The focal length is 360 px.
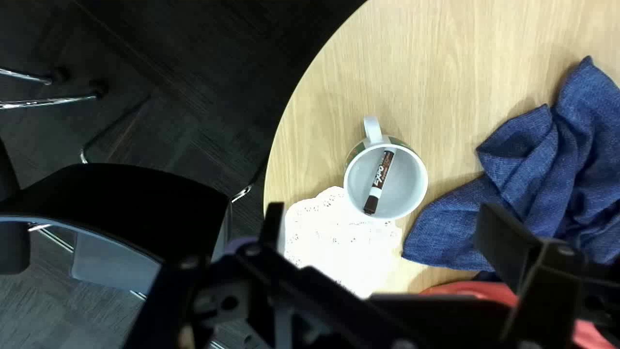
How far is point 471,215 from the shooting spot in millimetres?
608

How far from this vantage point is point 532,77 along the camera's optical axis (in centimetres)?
52.7

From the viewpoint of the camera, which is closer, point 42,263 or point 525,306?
point 525,306

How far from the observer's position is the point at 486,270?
60.3 cm

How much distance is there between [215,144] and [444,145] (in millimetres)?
973

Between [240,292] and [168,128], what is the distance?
1.344m

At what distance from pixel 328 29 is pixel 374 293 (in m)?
0.875

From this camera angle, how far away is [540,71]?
20.60 inches

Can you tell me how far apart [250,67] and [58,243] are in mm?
1179

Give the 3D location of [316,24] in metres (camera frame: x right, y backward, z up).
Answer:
(0.011, -1.178, 0.502)

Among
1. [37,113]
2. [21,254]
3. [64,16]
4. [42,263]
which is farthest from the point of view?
[42,263]

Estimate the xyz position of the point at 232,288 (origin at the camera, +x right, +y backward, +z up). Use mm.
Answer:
(-26, -112, -35)

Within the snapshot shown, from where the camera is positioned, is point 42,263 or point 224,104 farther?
point 42,263

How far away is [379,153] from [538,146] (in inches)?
9.31

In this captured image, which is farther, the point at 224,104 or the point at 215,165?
the point at 215,165

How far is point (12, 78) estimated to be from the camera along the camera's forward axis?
4.162ft

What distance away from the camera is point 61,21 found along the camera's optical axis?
1.199m

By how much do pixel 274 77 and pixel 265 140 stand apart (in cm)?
23.3

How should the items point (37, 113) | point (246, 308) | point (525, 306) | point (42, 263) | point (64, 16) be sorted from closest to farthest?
point (525, 306), point (246, 308), point (64, 16), point (37, 113), point (42, 263)

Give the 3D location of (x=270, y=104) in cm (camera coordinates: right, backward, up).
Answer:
(-15.6, -128.4, 25.7)

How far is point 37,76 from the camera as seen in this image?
1.178 metres

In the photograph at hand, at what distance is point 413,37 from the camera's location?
0.513m

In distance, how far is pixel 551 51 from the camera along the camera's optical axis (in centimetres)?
51.3
